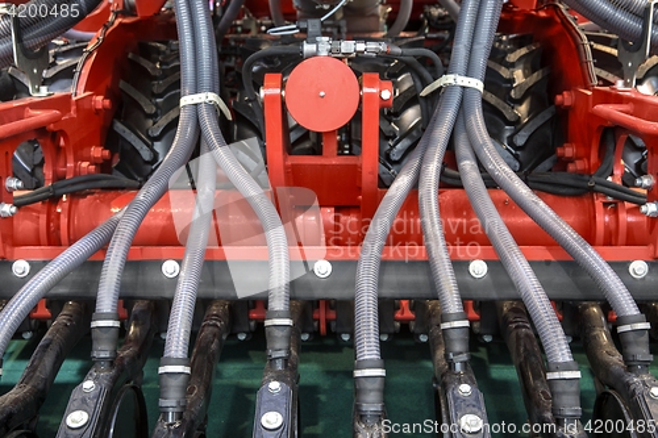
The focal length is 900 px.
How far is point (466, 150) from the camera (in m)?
1.545
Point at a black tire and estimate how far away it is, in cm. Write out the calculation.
Pixel: (146, 109)
Edges: (132, 178), (161, 44)
Size in pixels = sqrt((161 - 132)**2 + (178 - 44)**2) = 137 px
True size ~ 29.5 cm
Distance from the camera = focal length * true size / size in pixels = 900 * 29.5 / 137 = 193.8 cm
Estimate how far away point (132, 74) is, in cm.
198.0
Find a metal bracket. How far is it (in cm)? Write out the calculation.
Pixel: (29, 61)
Edges: (12, 15), (44, 95)
Size in pixels = sqrt((44 - 12)**2 + (95 - 15)**2) = 86 px
True size ~ 15.9 cm
Distance from the camera = focal length * true size / size in pixels = 900 * 15.9 / 86 = 166.4 cm
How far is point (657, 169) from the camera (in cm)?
147.4
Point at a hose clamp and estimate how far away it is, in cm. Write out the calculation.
Pixel: (452, 83)
Edges: (420, 92), (482, 82)
Size in pixels = sqrt((482 - 420)**2 + (92 - 82)**2) = 63 px
True size ~ 11.0 cm
Distance from the camera = focal length * true size / size in pixels = 900 * 11.0 / 63 = 157.1 cm
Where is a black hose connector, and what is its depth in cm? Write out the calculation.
Pixel: (369, 389)
Edges: (369, 359), (370, 422)
Size in pixels = sqrt((370 - 369)**2 + (422 - 359)**2) = 63 px
True size ~ 9.1 cm
Distance from the camera = focal length * true size / size in pixels = 900 * 9.1 / 63 = 130.0 cm
